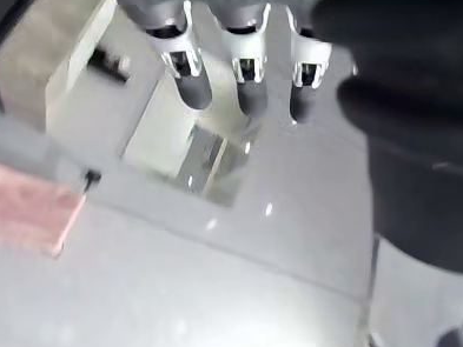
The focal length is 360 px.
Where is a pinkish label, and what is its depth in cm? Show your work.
Location: (13, 221)
Edges: (7, 245), (29, 176)
Span in the image = sqrt((29 - 7)^2 + (245 - 176)^2) = 72 px
Physical span ≈ 24.0 cm
Depth = focal length * physical span / span in the image = 360 * 24.0 / 72 = 120.0 cm
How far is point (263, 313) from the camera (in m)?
1.641
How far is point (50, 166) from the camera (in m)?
1.301
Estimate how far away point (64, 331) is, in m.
1.239
